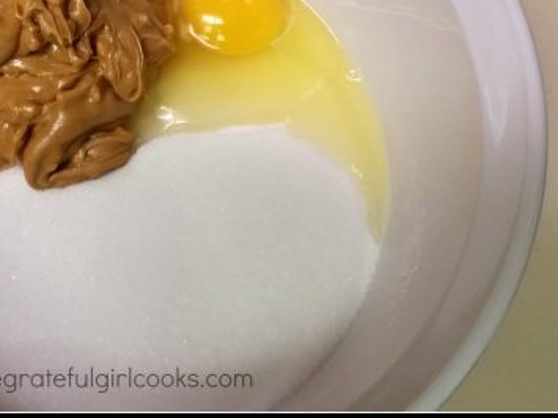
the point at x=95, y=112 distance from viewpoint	35.4 centimeters
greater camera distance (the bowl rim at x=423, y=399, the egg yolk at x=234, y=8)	the egg yolk
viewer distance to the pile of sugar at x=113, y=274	35.5 centimeters
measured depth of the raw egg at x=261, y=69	38.0 centimeters
